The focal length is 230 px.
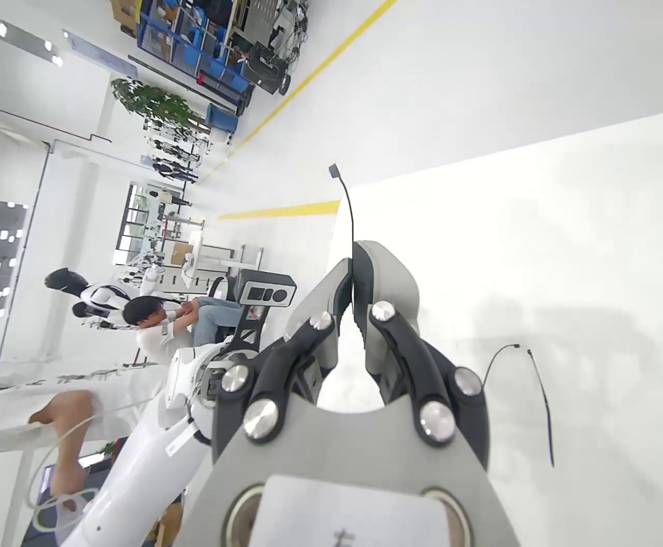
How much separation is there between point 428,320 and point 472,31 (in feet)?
5.101

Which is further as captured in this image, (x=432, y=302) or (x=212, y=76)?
(x=212, y=76)

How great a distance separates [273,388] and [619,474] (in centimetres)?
30.0

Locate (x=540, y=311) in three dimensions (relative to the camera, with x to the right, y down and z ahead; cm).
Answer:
(19.6, 5.8, 24.0)

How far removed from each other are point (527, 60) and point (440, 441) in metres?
1.423

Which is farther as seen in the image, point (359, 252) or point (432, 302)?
point (432, 302)

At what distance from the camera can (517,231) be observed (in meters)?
0.269

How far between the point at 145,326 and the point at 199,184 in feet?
17.394

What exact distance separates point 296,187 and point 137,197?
5.081 meters

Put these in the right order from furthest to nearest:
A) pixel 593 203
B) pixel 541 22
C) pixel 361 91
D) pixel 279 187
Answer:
pixel 279 187 → pixel 361 91 → pixel 541 22 → pixel 593 203

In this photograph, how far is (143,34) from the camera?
133.53 inches

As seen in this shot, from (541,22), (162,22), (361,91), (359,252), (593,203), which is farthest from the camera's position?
(162,22)

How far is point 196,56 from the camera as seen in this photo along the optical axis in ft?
11.921

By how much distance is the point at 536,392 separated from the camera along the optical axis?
0.230m

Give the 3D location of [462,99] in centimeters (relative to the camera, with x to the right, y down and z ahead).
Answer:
(54.8, -77.1, 113.8)

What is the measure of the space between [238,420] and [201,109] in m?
5.791

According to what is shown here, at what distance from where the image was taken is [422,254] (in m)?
0.357

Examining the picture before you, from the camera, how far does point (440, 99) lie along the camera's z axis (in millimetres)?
1234

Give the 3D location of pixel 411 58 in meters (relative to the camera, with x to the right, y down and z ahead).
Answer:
(0.371, -1.234, 1.444)

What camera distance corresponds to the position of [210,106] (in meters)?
4.277

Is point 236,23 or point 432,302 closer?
point 432,302

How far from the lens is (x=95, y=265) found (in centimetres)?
462.9

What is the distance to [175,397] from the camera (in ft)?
0.955
